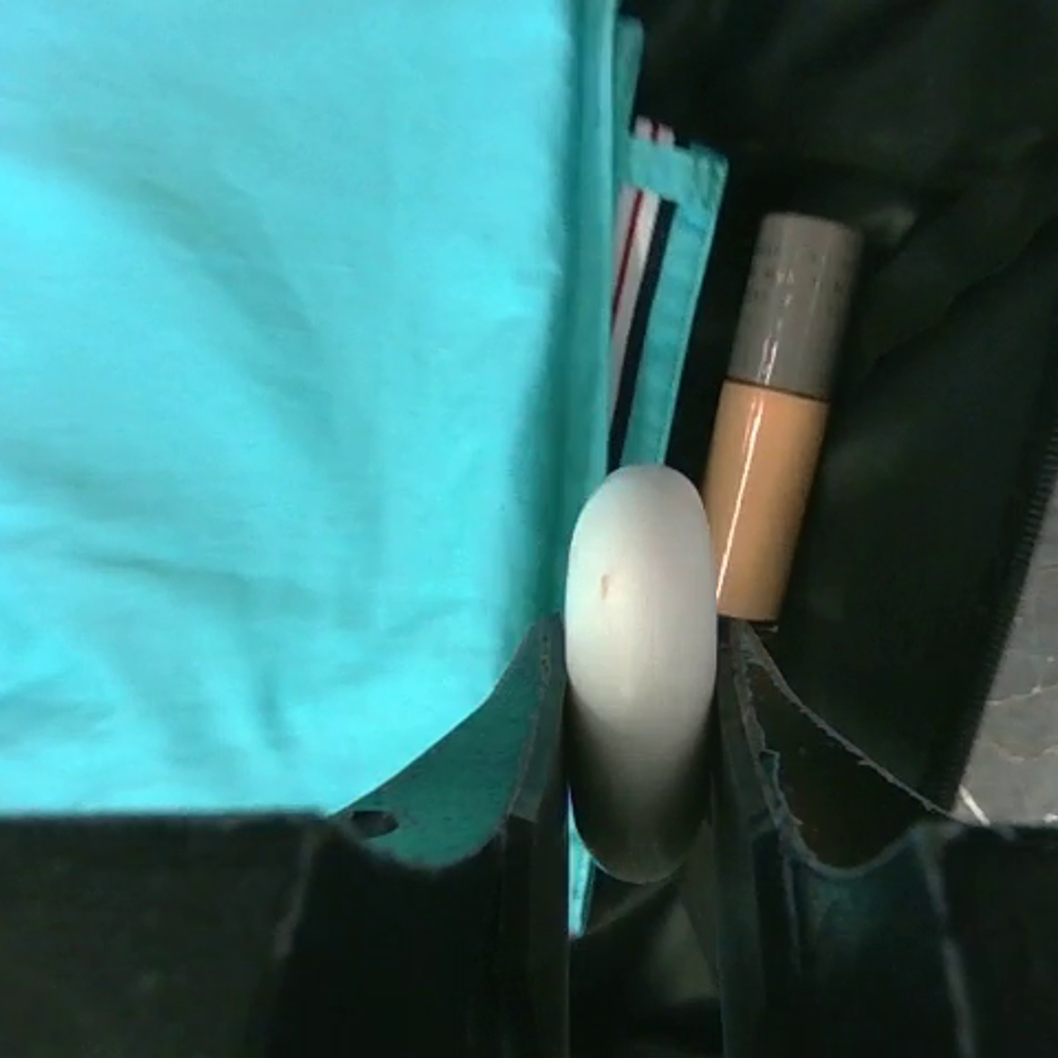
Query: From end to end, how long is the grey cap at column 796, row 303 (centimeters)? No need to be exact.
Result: around 5 centimeters
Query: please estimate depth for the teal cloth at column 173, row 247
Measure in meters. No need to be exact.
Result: Estimated at 0.23 meters.
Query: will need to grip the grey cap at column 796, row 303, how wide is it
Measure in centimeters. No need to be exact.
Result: Around 3 centimeters across.
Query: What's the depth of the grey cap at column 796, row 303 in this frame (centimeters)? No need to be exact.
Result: Approximately 25 centimeters.
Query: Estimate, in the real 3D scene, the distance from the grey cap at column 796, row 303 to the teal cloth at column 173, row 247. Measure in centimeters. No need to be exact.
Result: roughly 16 centimeters
